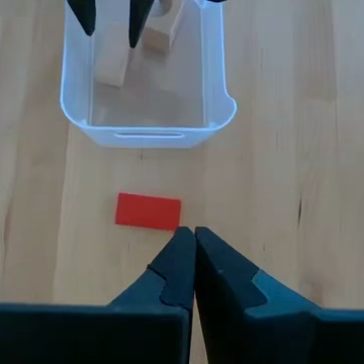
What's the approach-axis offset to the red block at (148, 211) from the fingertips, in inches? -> About 7.4 inches along the axis.
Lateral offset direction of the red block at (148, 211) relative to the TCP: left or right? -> Looks like left.
